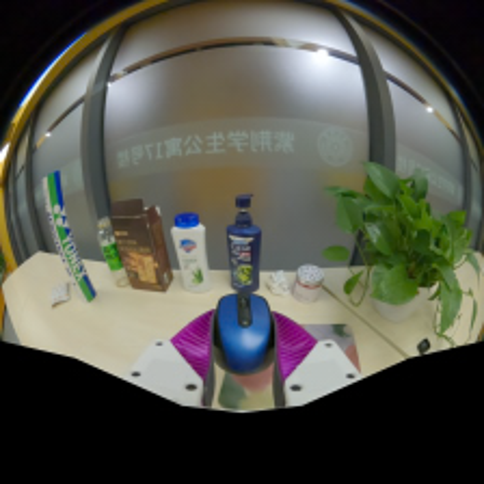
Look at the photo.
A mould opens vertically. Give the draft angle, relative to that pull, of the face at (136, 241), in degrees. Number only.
1

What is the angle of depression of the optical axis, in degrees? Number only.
27

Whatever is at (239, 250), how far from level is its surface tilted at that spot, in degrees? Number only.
89

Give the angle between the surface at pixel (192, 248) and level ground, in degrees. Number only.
89

